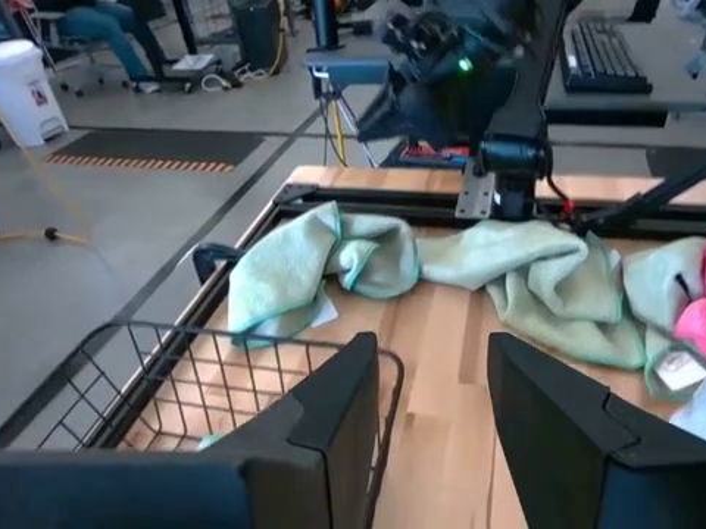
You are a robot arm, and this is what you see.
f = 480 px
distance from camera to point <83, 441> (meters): 0.47
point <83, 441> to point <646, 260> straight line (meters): 0.62
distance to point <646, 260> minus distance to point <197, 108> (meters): -3.34
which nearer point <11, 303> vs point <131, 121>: point <11, 303>
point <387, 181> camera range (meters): 0.84
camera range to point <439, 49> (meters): 0.44
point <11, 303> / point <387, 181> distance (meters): 2.01
